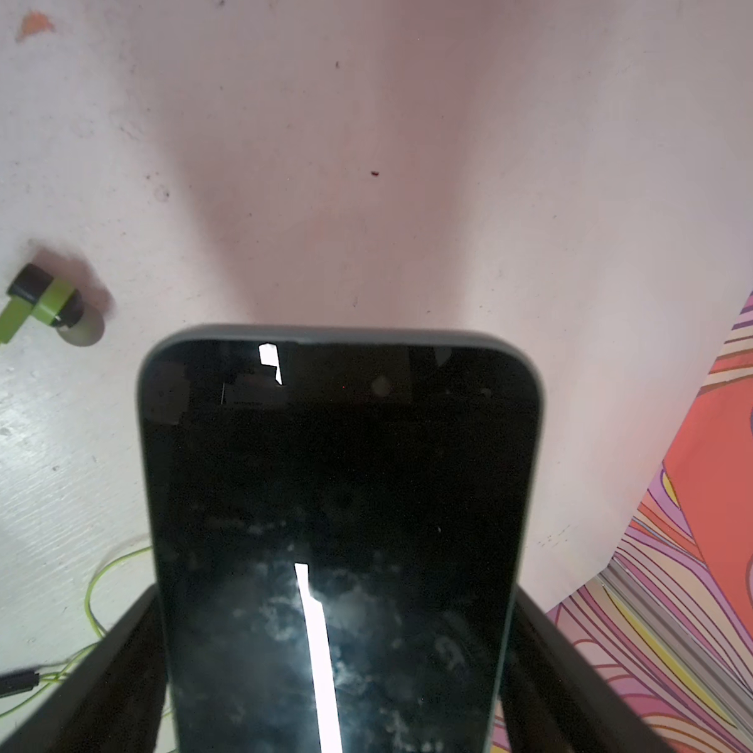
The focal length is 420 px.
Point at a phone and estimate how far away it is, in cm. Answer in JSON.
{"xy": [339, 453], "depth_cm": 7.7}
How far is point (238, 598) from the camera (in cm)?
8.5
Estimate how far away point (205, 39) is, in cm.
10.4
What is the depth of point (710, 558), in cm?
55.4
